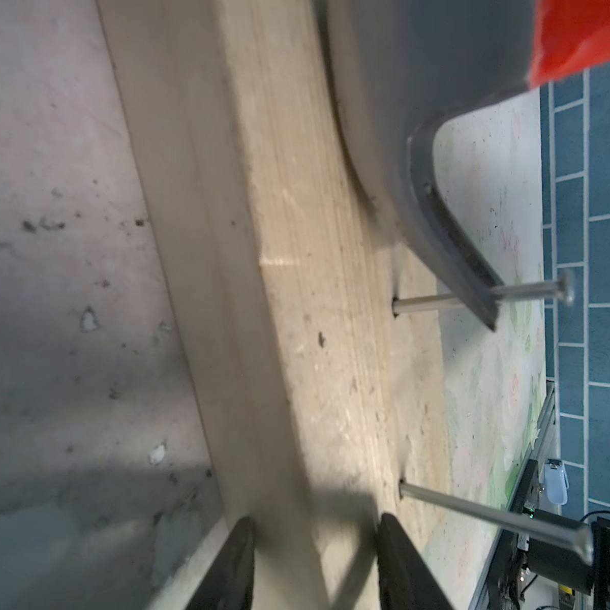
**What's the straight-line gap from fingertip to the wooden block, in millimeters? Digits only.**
44

